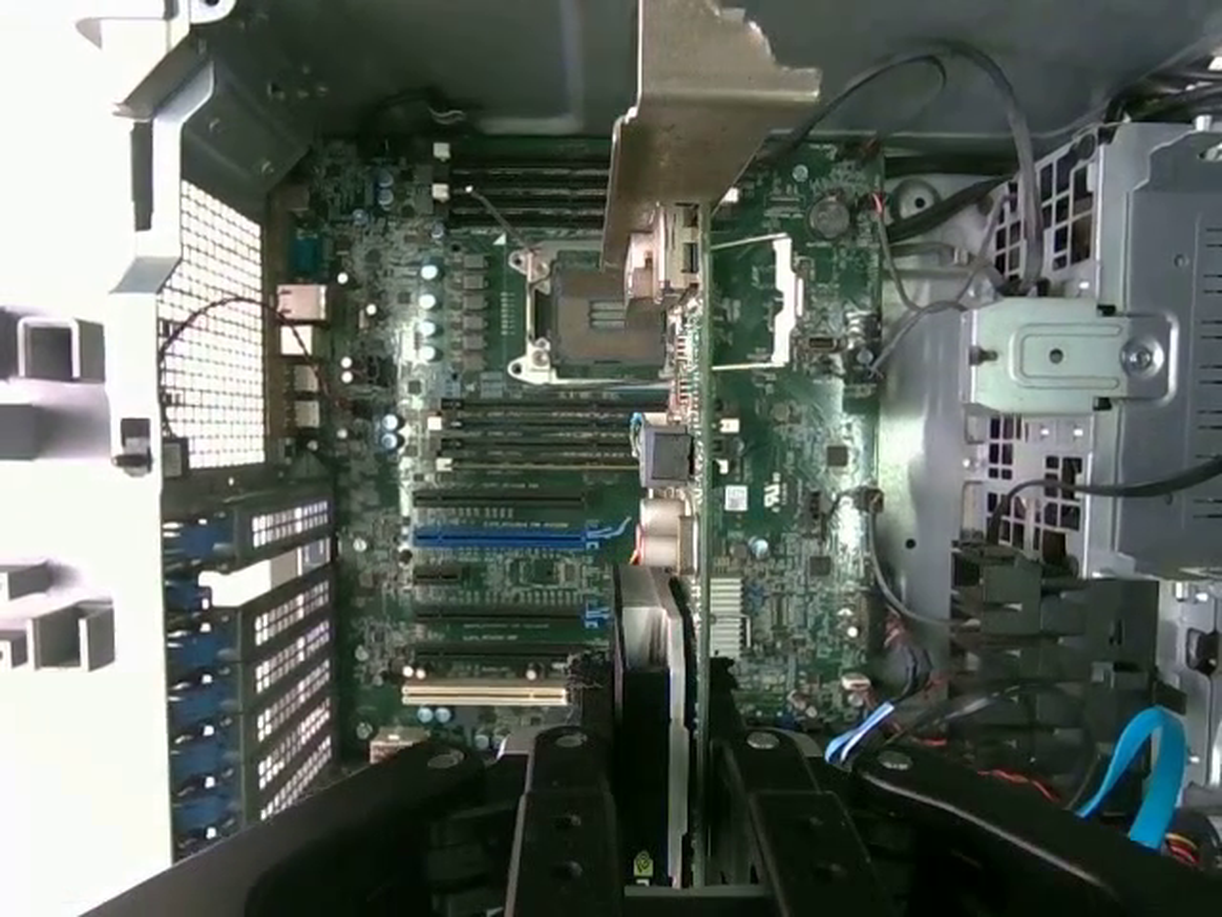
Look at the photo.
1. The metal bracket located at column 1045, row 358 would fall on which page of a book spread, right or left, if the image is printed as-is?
right
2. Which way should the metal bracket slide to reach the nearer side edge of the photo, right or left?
right
